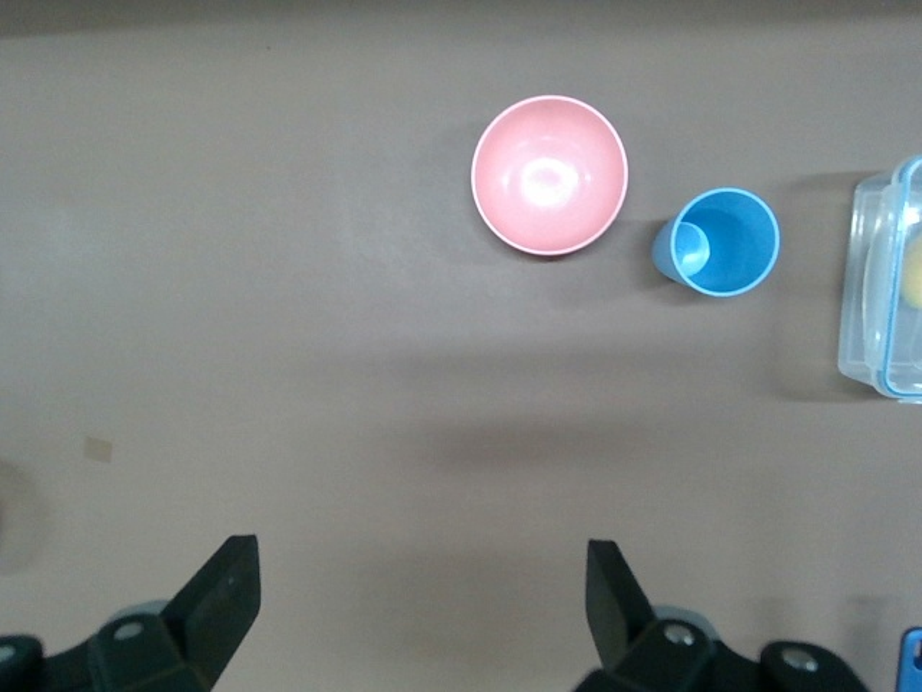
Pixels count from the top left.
Question: Where in the image do you see the blue cup, and how far from the camera (in cm)?
Answer: x=719, y=241, 50.6 cm

